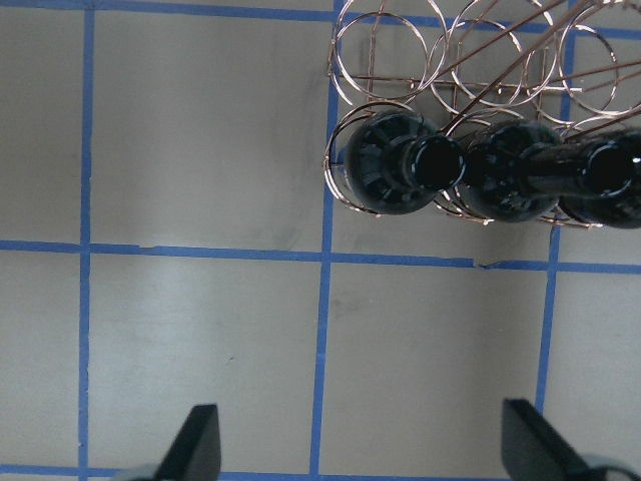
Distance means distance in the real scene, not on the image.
- Distance from pixel [602, 179] to pixel [120, 91]?
- Around 42.6 centimetres.
- Say the depth of pixel [384, 125].
- Around 30.7 centimetres.
- Camera distance of pixel [535, 216]?
- Around 32.2 centimetres.
- what's the real distance pixel [59, 23] to pixel [163, 319]
- Around 30.9 centimetres.
